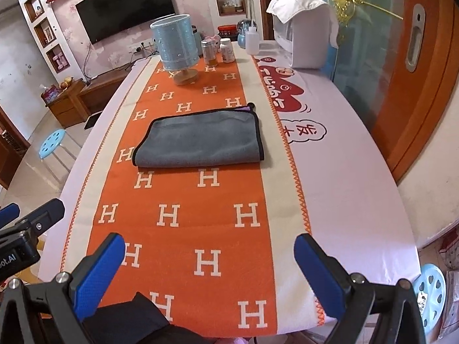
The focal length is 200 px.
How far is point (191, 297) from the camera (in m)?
0.281
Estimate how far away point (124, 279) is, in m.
0.313
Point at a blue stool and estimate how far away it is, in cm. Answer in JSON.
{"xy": [54, 141], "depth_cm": 123.5}
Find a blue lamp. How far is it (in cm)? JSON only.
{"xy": [172, 31], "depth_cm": 49.7}
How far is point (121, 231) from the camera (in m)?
0.376
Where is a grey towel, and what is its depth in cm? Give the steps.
Location: (225, 135)
Edges: (134, 150), (259, 132)
Size in the image = √((259 - 134)² + (150 - 132)²) = 126 px
Real size ≈ 29.5 cm
Distance = focal length · real size / size in the image = 200 · 29.5 / 126 = 46.8 cm
